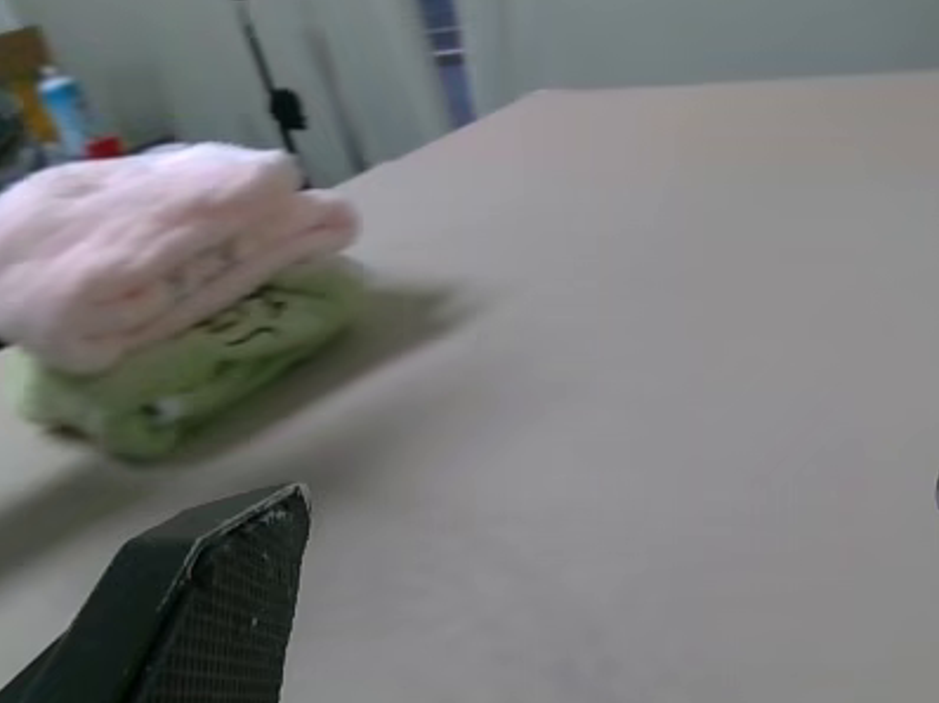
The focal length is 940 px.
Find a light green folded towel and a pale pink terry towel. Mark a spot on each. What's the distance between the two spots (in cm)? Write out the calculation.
Light green folded towel: at (199, 371), depth ≈ 42.5 cm
Pale pink terry towel: at (152, 246), depth ≈ 40.4 cm
Gap across the image ≈ 5.4 cm
Depth gap = 42.5 − 40.4 = 2.1 cm
Total distance = √(gap across the image² + depth gap²) = √(5.4² + 2.1²) = 5.8 cm
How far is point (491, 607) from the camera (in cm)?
26.8
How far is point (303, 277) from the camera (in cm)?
46.1
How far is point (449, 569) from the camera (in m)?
0.29
